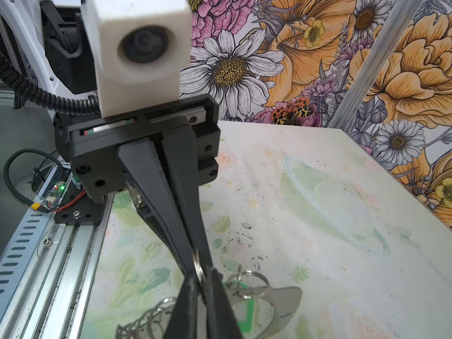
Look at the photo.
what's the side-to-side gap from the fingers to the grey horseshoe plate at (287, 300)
12.1 cm to the right
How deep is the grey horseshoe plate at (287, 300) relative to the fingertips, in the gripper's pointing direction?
about 12.7 cm
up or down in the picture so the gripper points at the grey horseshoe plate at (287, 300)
down
